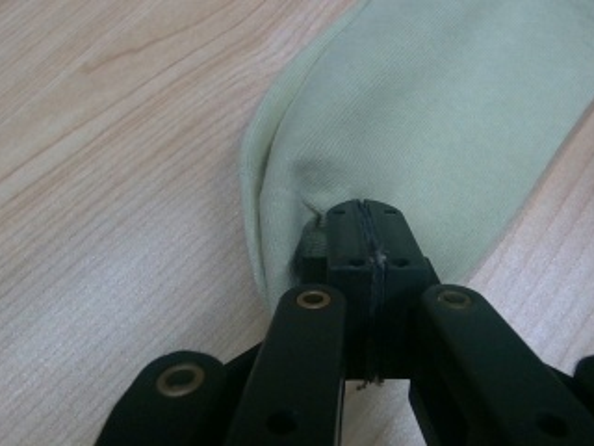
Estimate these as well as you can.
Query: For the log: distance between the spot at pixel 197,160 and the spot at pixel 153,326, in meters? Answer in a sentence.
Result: The segment joining the spot at pixel 197,160 and the spot at pixel 153,326 has a length of 0.049 meters.
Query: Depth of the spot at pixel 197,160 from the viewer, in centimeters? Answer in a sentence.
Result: The spot at pixel 197,160 appears at a camera distance of 12.2 centimeters.
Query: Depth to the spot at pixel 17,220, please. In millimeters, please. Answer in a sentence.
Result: In this image, the depth of the spot at pixel 17,220 is roughly 120 millimeters.
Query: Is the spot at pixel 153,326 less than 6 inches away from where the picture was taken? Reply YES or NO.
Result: YES
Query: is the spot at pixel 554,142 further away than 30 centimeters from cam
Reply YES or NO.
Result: NO
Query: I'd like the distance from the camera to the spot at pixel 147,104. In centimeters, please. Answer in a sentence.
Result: The camera sees the spot at pixel 147,104 at a depth of 12.8 centimeters.
